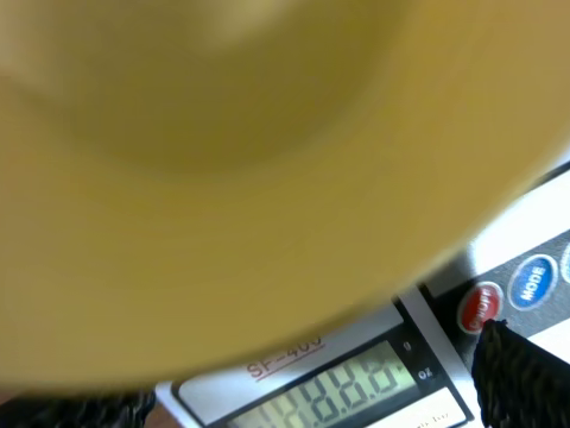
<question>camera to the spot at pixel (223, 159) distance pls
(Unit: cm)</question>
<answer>7.4</answer>
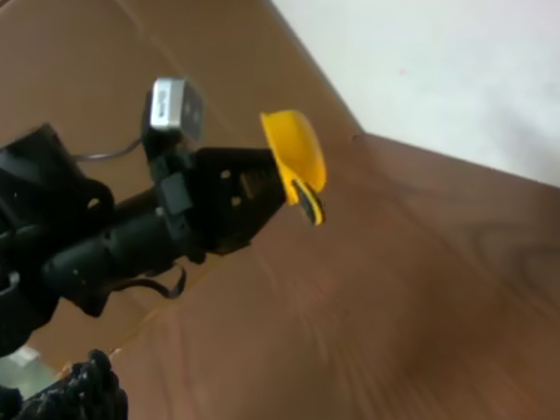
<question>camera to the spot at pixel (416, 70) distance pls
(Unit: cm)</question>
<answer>63.9</answer>
